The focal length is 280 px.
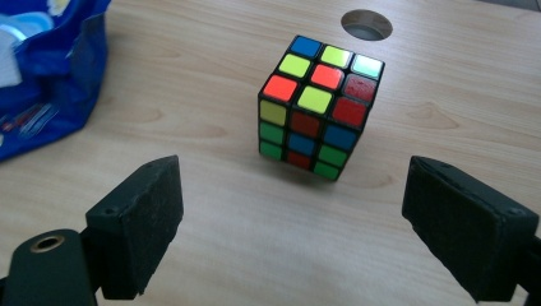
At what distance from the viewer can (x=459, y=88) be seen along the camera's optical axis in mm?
229

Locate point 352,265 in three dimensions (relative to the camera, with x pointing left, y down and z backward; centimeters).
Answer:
(-4.7, 6.4, -15.6)

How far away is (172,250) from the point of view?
0.156 meters

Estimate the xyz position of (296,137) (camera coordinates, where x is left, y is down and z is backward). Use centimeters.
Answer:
(-1.6, -0.9, -16.1)

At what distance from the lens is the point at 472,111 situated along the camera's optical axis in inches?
8.54

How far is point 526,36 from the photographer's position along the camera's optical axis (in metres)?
0.268

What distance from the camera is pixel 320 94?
0.486ft

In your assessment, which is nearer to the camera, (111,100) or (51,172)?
(51,172)

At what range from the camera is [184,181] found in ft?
0.584

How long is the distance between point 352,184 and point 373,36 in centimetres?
15.8

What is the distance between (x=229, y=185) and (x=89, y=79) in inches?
4.66

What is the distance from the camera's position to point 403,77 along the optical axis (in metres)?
0.234

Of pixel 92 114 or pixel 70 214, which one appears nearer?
pixel 70 214

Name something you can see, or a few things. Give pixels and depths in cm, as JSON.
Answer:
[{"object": "puzzle cube", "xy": [315, 109], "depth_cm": 14.4}]

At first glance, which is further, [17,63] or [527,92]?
[527,92]

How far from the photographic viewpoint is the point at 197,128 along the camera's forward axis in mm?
199

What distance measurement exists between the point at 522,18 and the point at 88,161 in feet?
1.367

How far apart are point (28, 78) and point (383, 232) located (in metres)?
0.221
